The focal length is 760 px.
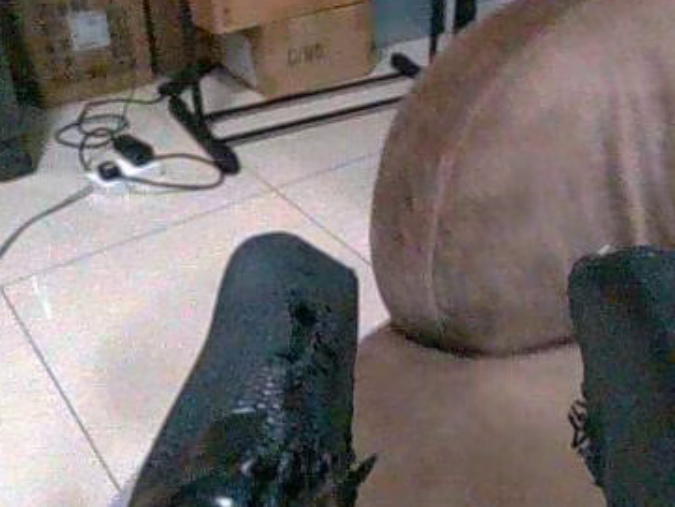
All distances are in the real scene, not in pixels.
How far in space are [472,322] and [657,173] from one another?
20.1cm

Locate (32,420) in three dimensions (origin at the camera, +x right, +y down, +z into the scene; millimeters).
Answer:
(-433, 237, 1144)

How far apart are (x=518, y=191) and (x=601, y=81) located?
11.3 cm

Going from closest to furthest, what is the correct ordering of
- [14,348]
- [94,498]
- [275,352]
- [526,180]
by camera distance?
[275,352]
[526,180]
[94,498]
[14,348]

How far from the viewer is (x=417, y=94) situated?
62.5 centimetres

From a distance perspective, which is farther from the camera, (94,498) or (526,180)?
(94,498)

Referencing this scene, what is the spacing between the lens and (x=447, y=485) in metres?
0.54

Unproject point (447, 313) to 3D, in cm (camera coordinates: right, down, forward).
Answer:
(9.4, 5.1, 64.0)

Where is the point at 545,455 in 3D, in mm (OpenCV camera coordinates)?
(153, 148, 552)

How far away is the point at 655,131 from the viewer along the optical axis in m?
0.60

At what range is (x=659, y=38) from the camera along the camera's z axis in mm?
595

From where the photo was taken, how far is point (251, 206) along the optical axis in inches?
61.61

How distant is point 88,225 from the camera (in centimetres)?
153.3

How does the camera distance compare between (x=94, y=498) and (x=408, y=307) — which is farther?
(x=94, y=498)

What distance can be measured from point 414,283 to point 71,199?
115.4 cm

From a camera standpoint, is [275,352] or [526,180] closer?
[275,352]

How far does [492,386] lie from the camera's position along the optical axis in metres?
0.63

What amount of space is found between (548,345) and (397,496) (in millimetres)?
216

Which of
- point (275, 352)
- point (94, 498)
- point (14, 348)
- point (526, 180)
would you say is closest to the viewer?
point (275, 352)

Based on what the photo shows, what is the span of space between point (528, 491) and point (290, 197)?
1.13 meters

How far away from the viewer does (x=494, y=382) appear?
0.63 metres

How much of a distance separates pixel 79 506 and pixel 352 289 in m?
1.03

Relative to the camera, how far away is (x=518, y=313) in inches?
25.29
